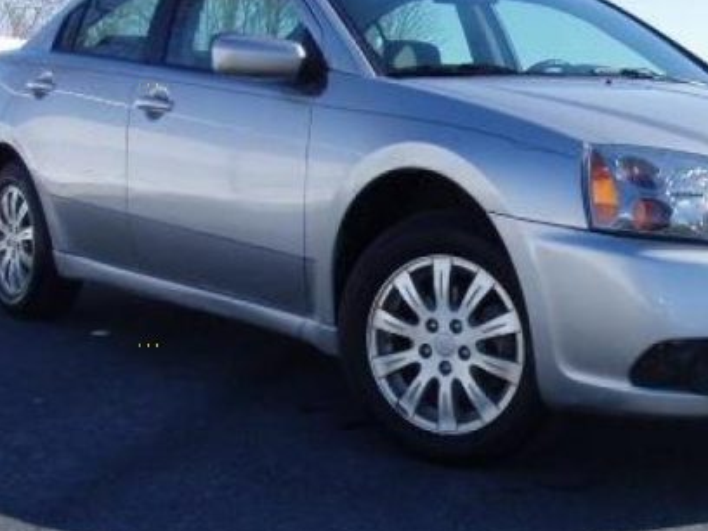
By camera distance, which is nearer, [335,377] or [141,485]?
[141,485]

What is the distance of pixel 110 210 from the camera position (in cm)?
520

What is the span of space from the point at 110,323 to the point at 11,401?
1.51 m

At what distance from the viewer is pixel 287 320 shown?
4326 millimetres

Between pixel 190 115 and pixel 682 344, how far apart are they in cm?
215

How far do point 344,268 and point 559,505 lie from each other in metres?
1.10

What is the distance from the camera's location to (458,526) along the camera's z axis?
10.6 ft

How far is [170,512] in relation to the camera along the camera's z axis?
11.0 ft

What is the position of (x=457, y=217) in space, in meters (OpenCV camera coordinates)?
(0.30, -0.14, 3.77)

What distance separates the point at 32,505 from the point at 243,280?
1.29 meters

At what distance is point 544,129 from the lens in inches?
138

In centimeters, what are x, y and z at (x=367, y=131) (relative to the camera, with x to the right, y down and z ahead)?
(4, -40, 398)

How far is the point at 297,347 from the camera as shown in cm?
555

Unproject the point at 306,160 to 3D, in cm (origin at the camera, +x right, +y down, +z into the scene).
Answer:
(-15, -33, 417)

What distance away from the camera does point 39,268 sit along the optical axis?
579cm

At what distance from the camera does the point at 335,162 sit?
13.3 ft

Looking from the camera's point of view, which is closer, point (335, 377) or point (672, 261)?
point (672, 261)

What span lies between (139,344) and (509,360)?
234cm

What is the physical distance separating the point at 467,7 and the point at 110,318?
233cm

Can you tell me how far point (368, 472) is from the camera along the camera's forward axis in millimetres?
3710
